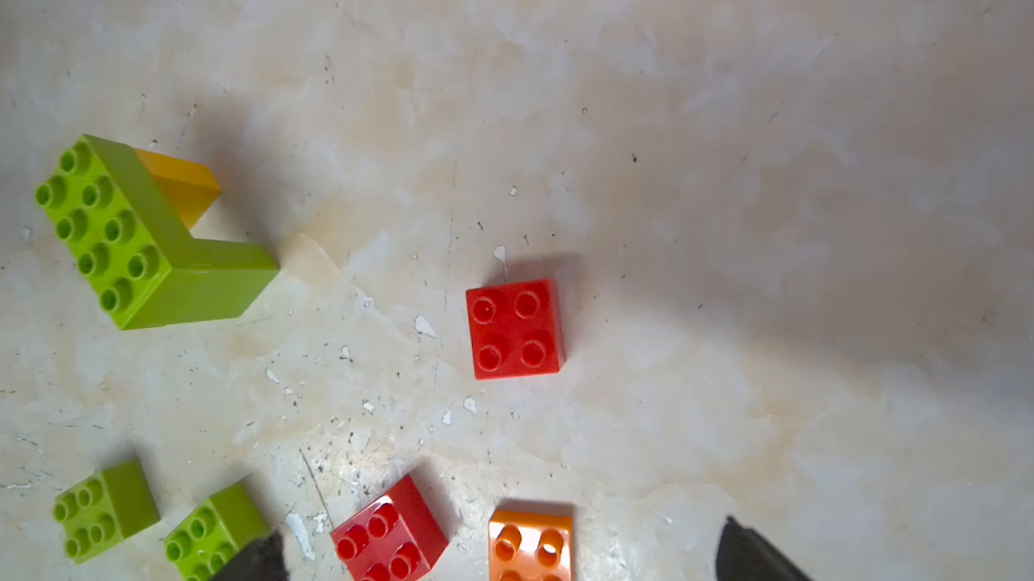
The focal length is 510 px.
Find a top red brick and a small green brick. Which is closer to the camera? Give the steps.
Top red brick: pixel (514, 318), depth ≈ 18.6 cm
Small green brick: pixel (107, 508), depth ≈ 23.3 cm
Depths: 18.6 < 23.3
Answer: top red brick
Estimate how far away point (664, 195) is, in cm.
19.2
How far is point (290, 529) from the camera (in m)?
0.230
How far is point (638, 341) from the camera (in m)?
0.193
